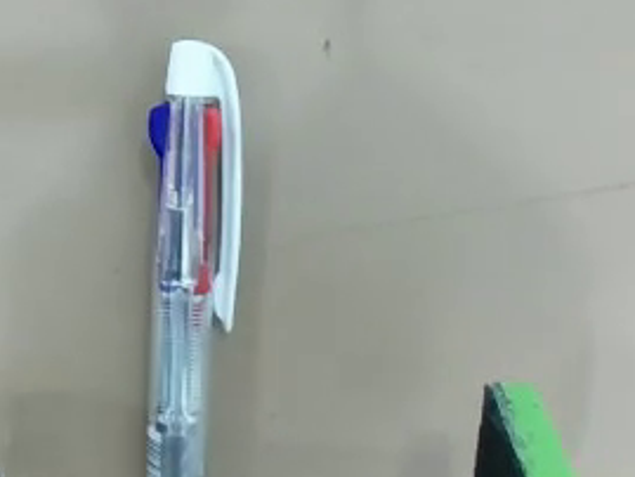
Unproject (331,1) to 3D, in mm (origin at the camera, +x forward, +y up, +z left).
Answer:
(139, 39, -3)

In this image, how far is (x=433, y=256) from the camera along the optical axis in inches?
6.08

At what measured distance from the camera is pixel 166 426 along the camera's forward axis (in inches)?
5.66

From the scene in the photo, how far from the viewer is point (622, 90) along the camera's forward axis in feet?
0.51

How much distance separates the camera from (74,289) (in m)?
0.14

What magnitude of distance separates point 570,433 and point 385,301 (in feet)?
0.17

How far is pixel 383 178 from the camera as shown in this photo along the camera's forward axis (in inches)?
5.86

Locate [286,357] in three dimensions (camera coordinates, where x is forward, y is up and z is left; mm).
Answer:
(153, -21, 5)

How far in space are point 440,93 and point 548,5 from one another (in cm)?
2.7

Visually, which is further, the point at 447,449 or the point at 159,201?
the point at 447,449

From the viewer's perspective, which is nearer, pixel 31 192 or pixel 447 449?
pixel 31 192

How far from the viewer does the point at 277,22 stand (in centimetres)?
13.8

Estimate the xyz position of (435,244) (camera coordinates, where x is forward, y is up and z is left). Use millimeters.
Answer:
(154, -1, -21)

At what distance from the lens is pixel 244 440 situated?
0.16 m

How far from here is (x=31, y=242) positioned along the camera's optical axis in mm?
138

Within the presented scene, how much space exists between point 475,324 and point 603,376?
0.03m

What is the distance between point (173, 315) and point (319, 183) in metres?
0.03

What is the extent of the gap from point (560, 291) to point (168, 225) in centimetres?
7.7

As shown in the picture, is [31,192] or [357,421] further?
[357,421]

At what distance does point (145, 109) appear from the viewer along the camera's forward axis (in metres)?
0.14
